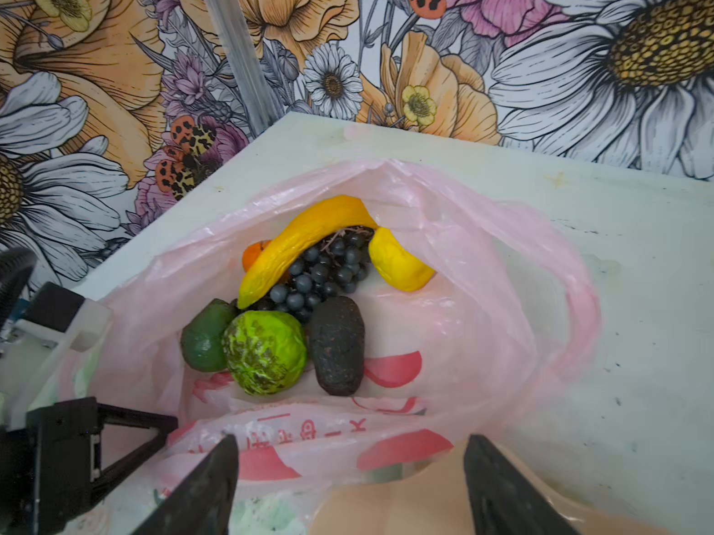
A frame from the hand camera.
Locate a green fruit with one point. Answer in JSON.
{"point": [203, 336]}
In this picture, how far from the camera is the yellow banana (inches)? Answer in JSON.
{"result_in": 12.0}
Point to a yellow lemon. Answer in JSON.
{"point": [398, 266]}
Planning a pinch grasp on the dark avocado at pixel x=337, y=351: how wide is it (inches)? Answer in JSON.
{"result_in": 2.0}
